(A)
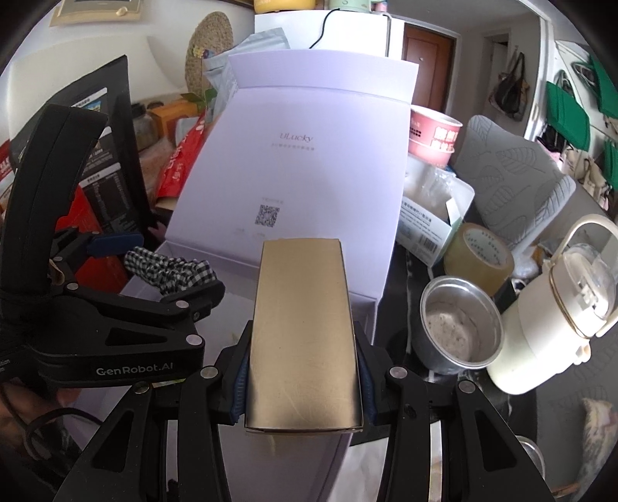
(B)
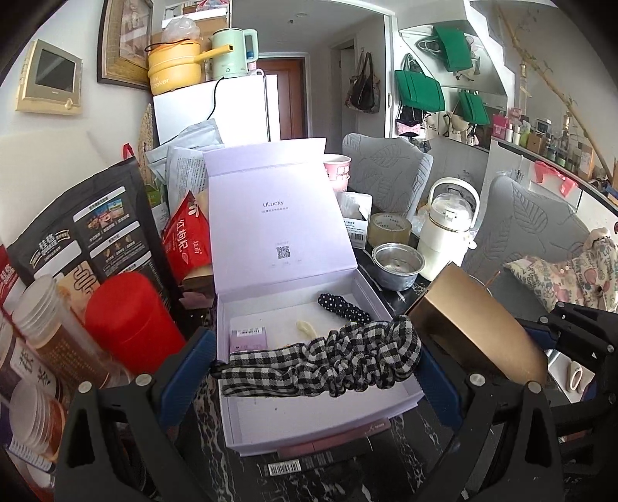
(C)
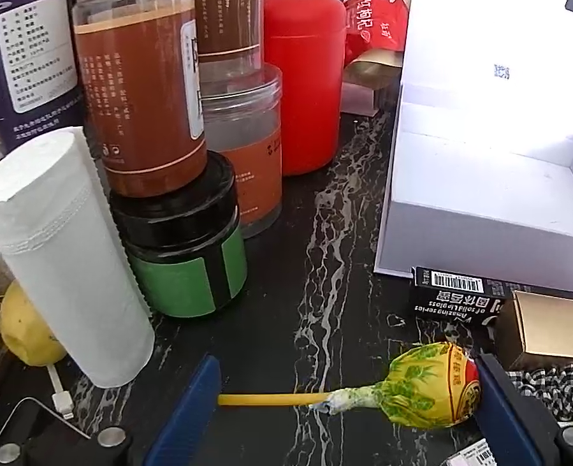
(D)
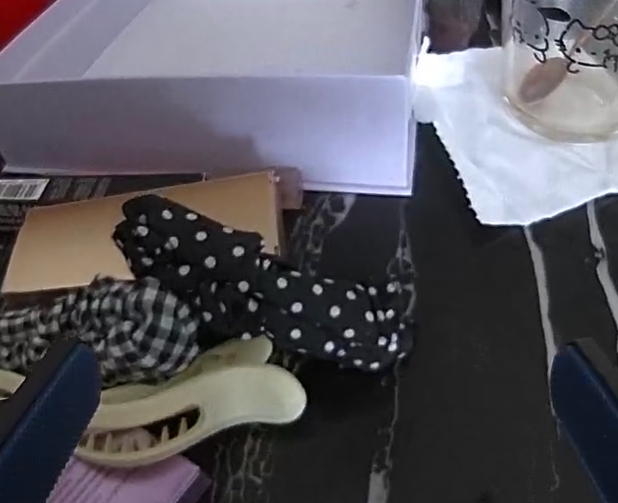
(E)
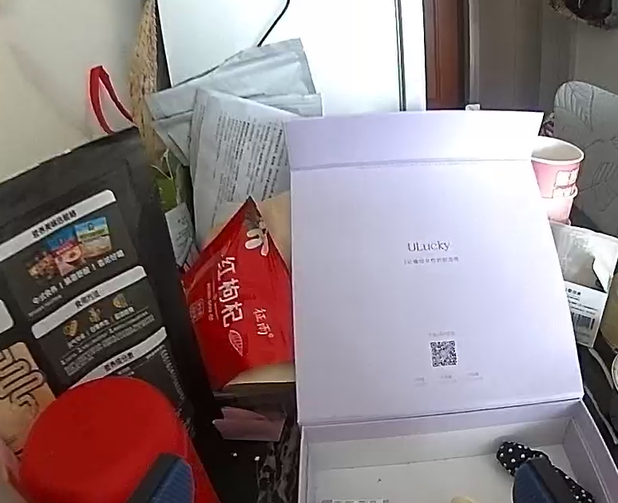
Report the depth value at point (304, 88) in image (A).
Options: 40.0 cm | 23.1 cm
23.1 cm

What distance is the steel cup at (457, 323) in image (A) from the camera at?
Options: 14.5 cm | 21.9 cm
21.9 cm

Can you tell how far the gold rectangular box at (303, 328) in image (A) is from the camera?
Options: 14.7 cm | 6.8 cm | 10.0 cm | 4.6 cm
10.0 cm

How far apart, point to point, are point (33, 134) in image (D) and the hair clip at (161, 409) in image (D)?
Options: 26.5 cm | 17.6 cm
17.6 cm

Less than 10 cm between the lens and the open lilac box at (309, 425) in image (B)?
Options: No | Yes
No

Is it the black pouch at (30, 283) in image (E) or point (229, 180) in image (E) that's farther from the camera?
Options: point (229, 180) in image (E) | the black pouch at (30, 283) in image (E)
point (229, 180) in image (E)

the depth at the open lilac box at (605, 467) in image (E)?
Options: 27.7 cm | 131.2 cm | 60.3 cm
27.7 cm

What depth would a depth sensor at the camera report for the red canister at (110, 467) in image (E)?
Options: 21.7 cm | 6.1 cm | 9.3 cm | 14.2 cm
21.7 cm

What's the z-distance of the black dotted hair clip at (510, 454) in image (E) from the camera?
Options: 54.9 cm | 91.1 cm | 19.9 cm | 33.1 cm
33.1 cm

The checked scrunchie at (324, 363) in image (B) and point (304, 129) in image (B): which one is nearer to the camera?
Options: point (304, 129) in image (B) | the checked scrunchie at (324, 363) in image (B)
the checked scrunchie at (324, 363) in image (B)

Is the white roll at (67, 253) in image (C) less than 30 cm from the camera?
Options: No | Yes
Yes

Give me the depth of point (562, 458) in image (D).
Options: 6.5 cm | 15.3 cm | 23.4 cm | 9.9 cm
15.3 cm

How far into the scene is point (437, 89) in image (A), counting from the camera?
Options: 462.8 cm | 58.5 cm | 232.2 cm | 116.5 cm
232.2 cm

